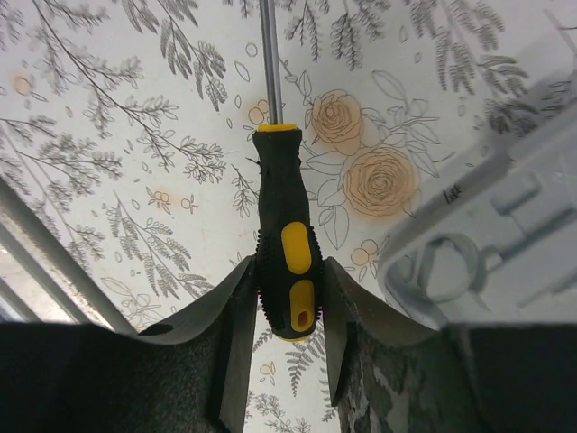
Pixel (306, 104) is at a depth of 18.2 cm.
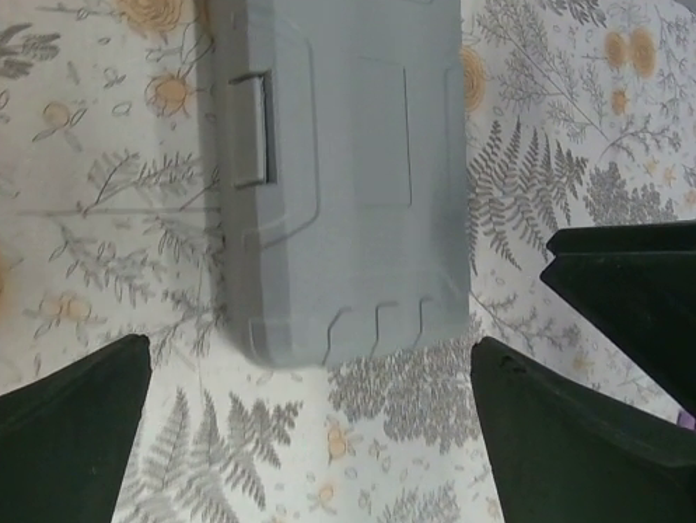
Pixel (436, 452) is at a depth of 32.7 cm.
